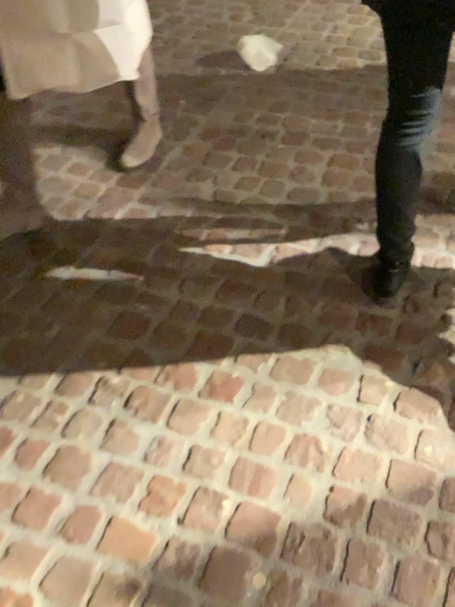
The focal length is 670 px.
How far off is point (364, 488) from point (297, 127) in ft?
5.06

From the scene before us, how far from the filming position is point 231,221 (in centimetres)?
214

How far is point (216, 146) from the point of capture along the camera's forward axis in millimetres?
2478

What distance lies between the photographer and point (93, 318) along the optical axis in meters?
1.85

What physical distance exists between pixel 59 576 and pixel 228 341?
0.70m

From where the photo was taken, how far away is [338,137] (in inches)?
97.4

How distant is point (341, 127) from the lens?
252 centimetres

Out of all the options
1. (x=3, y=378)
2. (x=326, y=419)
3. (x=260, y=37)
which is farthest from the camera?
(x=260, y=37)

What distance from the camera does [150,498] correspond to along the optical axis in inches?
56.4

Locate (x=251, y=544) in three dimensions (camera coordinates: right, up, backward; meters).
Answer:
(0.05, -0.49, -1.34)

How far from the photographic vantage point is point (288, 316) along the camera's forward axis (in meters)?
1.81

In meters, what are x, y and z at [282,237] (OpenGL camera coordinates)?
(0.17, 0.20, -2.07)

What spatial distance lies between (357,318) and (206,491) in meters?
0.63

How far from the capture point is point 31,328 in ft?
6.06

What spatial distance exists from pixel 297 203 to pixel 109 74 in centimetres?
70

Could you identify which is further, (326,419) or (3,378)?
(3,378)

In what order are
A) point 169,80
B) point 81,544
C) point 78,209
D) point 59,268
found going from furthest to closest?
point 169,80 → point 78,209 → point 59,268 → point 81,544

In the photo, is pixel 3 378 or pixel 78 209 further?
pixel 78 209

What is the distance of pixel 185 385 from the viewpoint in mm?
1658

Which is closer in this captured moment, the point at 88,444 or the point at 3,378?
the point at 88,444

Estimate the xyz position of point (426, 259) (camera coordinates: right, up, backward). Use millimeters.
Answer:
(577, 127, -1941)

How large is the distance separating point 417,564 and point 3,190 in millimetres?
1501

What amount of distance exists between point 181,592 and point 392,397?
657 mm
